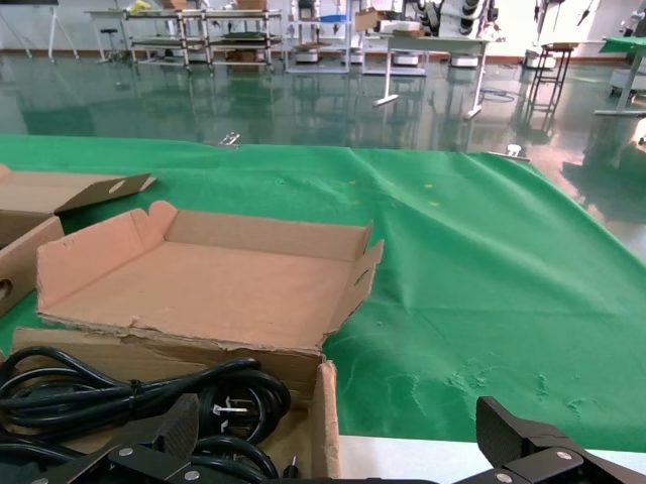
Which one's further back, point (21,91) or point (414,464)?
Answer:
I think point (21,91).
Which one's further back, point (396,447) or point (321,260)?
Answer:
I think point (321,260).
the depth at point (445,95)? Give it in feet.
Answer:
It's 11.9 ft away.
